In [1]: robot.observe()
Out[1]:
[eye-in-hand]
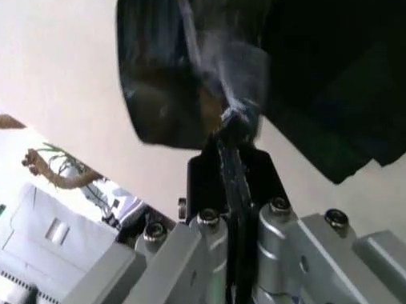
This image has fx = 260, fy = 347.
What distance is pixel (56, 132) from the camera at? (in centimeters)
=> 59.5 centimetres
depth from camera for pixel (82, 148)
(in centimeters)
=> 60.6 centimetres
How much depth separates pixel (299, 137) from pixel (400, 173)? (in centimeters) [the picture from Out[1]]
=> 7.6 centimetres
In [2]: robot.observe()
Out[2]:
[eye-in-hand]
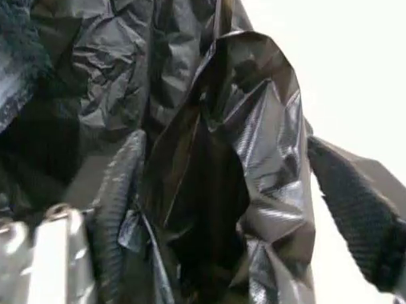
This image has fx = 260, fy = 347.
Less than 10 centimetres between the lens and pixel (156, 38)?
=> no
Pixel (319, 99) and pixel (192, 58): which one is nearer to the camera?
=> pixel (192, 58)
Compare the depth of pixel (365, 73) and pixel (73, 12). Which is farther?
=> pixel (365, 73)
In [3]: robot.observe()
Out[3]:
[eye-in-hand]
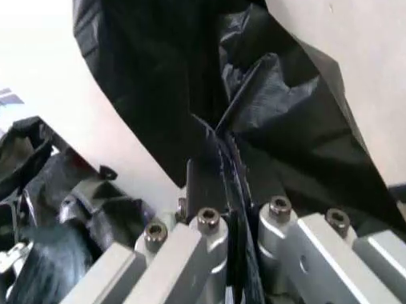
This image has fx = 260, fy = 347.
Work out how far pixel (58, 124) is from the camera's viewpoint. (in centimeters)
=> 76.9 centimetres
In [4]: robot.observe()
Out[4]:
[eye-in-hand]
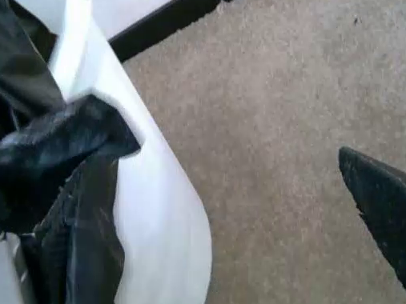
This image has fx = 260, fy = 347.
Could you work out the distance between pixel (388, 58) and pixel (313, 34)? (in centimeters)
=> 10.4 centimetres
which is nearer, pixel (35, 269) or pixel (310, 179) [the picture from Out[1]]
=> pixel (310, 179)
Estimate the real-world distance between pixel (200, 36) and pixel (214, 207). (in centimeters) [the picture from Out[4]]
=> 27.5 centimetres
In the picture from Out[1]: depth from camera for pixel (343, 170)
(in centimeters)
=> 34.4 centimetres
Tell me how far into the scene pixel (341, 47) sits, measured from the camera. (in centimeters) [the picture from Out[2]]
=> 26.8 centimetres
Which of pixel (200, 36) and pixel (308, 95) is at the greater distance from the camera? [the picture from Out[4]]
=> pixel (200, 36)
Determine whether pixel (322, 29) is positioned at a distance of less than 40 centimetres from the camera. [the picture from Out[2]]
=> yes
